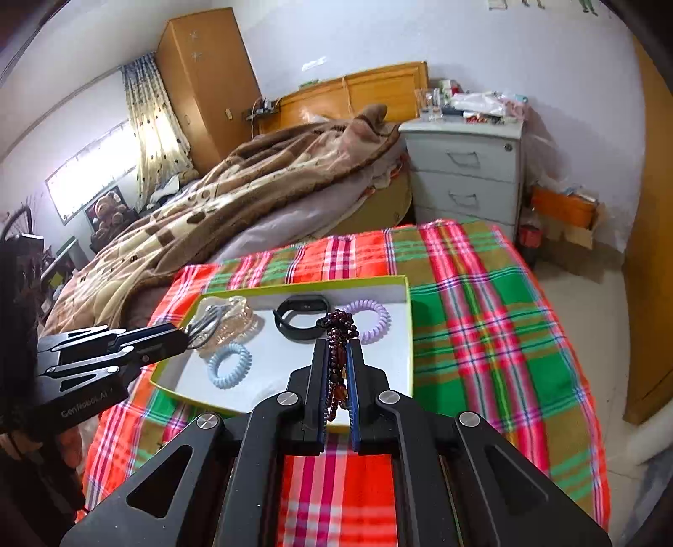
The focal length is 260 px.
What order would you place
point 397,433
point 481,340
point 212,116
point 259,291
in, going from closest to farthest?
point 397,433, point 481,340, point 259,291, point 212,116

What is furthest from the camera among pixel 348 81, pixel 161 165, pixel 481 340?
pixel 161 165

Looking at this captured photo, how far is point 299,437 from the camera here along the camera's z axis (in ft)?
0.207

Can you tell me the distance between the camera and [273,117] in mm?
1651

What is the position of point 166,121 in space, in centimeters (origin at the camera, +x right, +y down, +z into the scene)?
(-162.6, -155.5, 174.9)

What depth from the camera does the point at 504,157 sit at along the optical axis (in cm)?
56.9

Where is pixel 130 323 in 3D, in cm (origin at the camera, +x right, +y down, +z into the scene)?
(-48.0, 9.7, 46.4)

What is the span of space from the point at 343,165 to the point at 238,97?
1.646m

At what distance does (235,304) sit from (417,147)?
75.8 cm

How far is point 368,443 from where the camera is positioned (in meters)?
0.062

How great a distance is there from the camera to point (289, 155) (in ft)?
3.387

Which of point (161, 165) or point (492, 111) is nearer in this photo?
point (492, 111)

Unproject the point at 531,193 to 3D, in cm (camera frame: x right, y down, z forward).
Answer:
(74.3, -33.5, 72.8)

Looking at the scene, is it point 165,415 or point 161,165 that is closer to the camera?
point 165,415

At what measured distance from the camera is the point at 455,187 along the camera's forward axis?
0.747 meters

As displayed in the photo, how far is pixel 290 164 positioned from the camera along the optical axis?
3.381 feet

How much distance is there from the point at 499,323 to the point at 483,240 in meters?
0.146

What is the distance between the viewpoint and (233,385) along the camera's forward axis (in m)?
0.241

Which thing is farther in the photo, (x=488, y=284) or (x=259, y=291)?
(x=259, y=291)

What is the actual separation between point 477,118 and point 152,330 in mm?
947

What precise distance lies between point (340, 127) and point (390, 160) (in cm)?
32.3

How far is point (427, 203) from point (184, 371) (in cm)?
88.1

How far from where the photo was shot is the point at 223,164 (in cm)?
123.3
